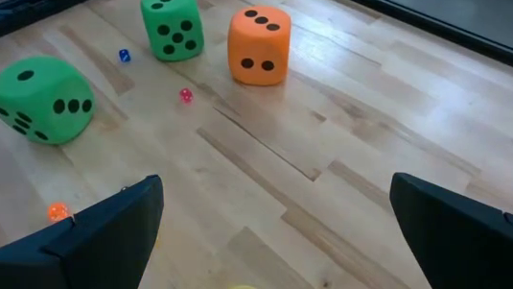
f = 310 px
Still short of the orange die located at [261, 24] after the jaws advance 500 mm straight ahead?
(A) Yes (B) No
Answer: (B) No
Still short of the teal die located at [169, 7] after the jaws advance 870 mm straight ahead?
(A) Yes (B) No
Answer: (B) No
I want to point straight at the teal die located at [169, 7]. In my camera view, up or down?
(A) up (B) down
Answer: (A) up
